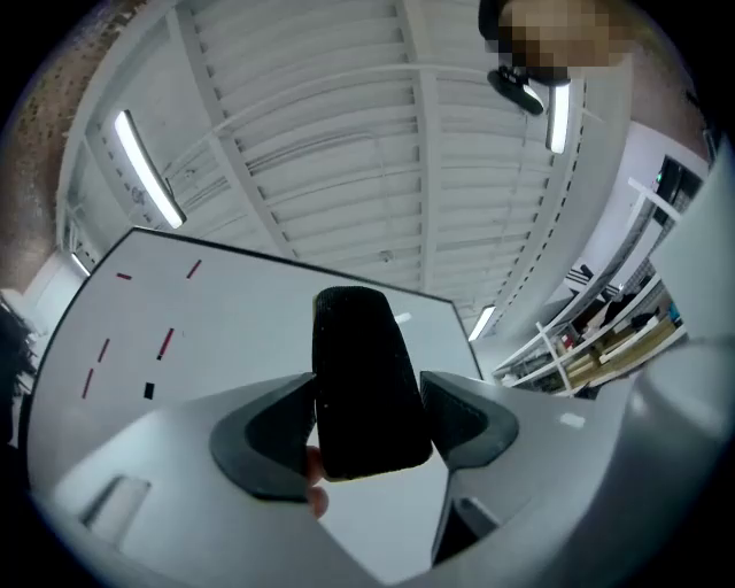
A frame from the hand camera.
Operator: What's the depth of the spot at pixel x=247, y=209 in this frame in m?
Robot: approximately 1.27 m
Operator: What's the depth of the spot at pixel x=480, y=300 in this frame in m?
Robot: approximately 2.98 m
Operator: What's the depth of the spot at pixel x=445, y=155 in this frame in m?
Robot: approximately 1.21 m
